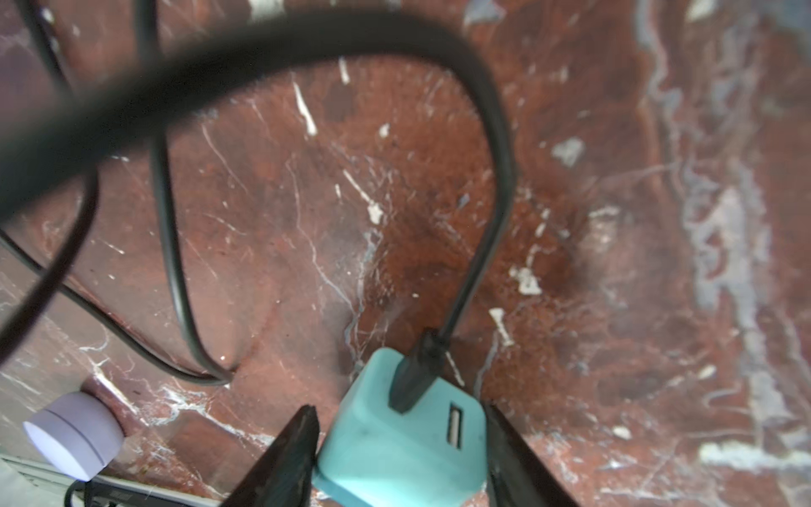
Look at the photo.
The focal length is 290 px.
**Question:** How far away from the fingertips is the teal charger at x=395, y=452? (in centimetres)
**Answer:** 2.1 centimetres in a straight line.

